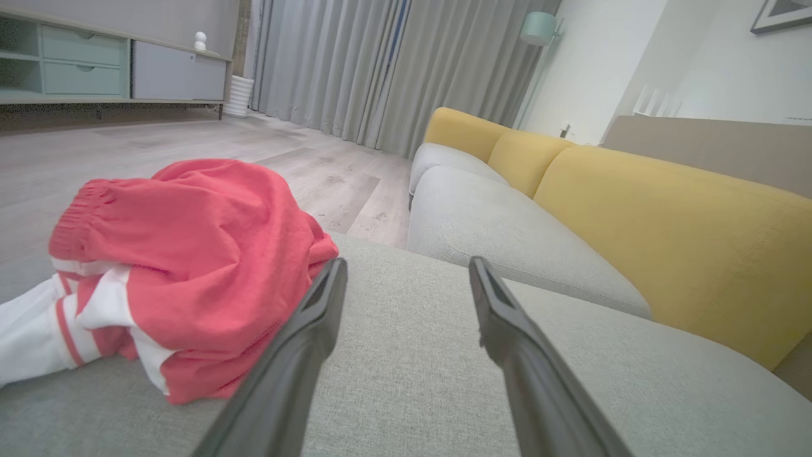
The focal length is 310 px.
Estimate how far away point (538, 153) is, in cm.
177.2
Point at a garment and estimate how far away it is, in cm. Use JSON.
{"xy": [190, 249], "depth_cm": 20.0}
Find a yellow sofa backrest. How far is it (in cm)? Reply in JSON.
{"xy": [700, 232], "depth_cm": 71.4}
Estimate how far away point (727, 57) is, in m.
1.377
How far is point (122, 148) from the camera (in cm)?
145.1
